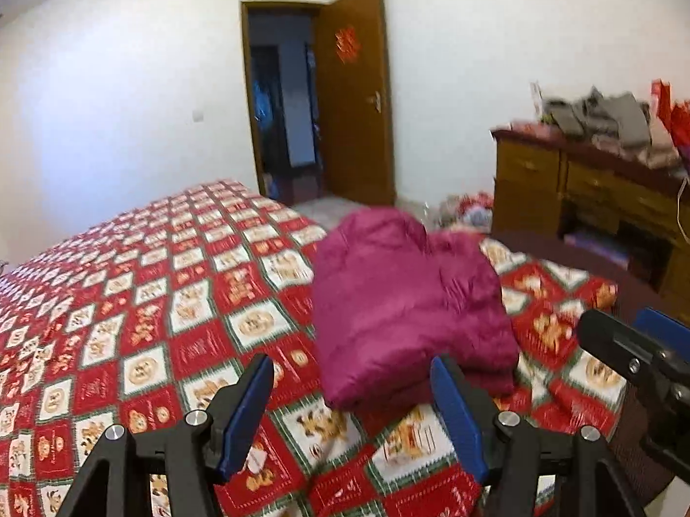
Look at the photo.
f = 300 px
width of the magenta puffer jacket in scene - 18.3 centimeters
camera-nearest of the red patterned cover at column 147, row 312 and the magenta puffer jacket - the magenta puffer jacket
